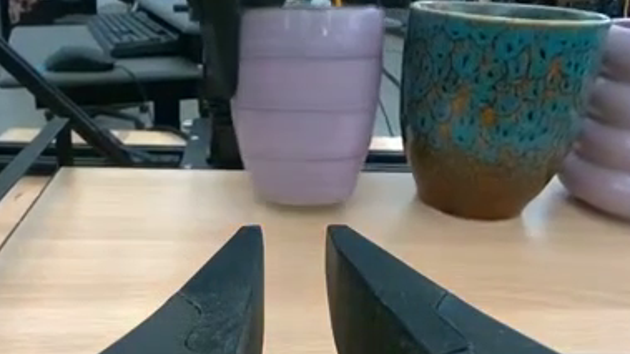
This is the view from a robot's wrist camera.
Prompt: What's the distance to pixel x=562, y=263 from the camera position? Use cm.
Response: 29.1 centimetres

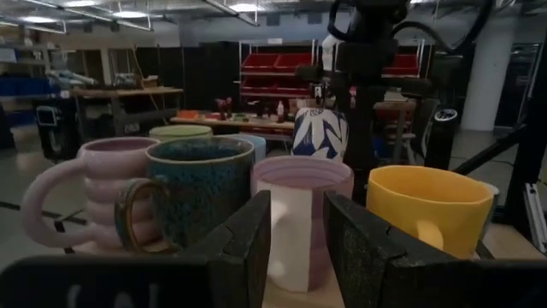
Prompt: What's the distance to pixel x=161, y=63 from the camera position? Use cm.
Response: 475.6 centimetres

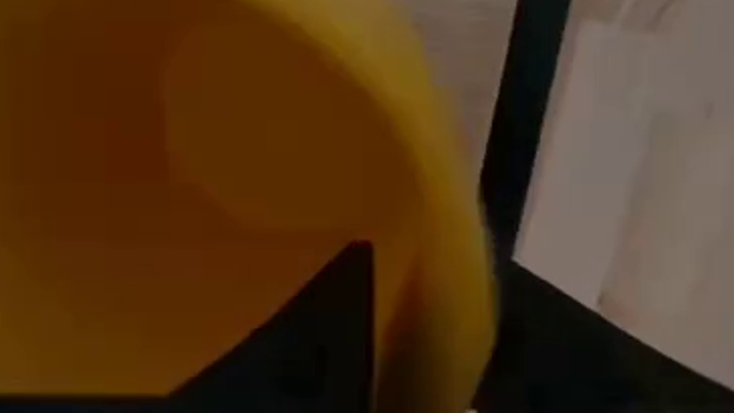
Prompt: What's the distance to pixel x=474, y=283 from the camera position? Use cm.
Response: 8.9 centimetres

